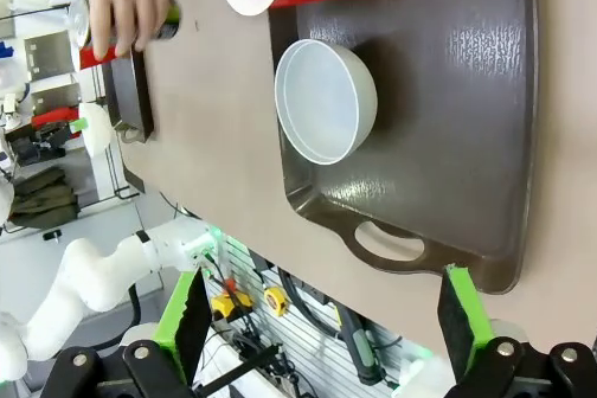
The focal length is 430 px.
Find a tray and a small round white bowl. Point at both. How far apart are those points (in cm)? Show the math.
Tray: at (442, 26), depth: about 32.0 cm
Small round white bowl: at (326, 94), depth: about 42.2 cm
Gap across the image: about 9.9 cm
Depth gap = 42.2 - 32.0 = 10.2 cm
Straight-line distance = sqrt(gap across the image^2 + depth gap^2) = sqrt(9.9^2 + 10.2^2) = 14.2 cm
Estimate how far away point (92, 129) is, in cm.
77.2
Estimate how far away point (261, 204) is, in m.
0.609
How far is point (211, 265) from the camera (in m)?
1.107
